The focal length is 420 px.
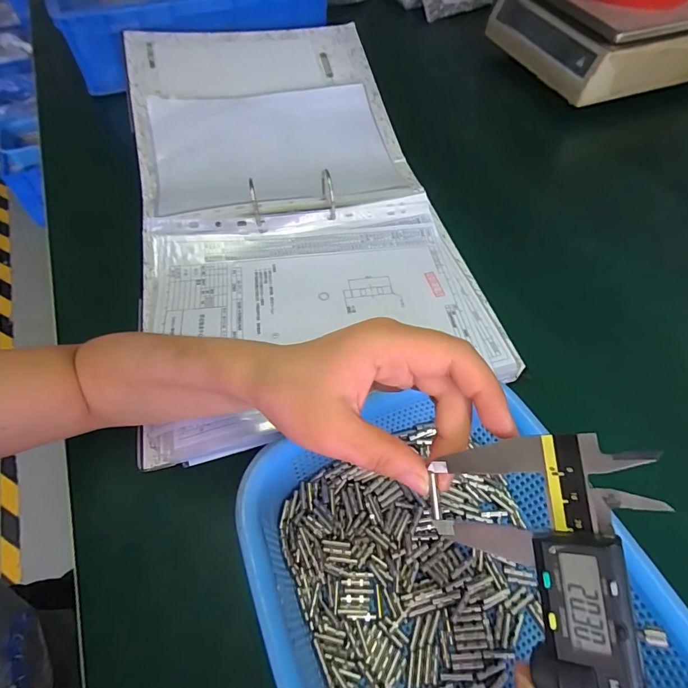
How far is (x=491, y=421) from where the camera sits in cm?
18.0

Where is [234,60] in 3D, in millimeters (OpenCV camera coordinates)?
(-150, -386, 580)

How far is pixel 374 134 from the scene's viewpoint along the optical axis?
555 millimetres

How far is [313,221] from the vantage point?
454 mm

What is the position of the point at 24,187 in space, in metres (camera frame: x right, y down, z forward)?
(-0.918, -0.450, 1.222)

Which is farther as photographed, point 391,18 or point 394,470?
point 391,18

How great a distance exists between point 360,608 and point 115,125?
68.5 centimetres

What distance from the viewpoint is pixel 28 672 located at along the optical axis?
0.236 metres

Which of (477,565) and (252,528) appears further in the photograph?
(477,565)

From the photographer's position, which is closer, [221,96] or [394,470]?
[394,470]

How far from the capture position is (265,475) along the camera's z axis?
272mm

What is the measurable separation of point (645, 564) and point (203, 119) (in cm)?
61.9

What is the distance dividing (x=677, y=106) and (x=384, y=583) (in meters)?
0.817

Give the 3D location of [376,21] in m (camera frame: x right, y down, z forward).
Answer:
(0.064, -0.632, 0.833)

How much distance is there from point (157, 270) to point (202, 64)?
331mm

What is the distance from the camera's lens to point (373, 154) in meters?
0.543

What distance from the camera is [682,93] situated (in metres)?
0.658

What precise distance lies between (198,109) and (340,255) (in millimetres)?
287

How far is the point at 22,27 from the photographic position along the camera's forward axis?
1.449 metres

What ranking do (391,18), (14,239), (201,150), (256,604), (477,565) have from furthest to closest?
(14,239) > (391,18) > (201,150) > (477,565) > (256,604)

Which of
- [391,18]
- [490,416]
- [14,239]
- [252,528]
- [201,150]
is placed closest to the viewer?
[490,416]

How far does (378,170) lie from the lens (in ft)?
1.748

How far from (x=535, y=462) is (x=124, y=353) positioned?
0.257 metres
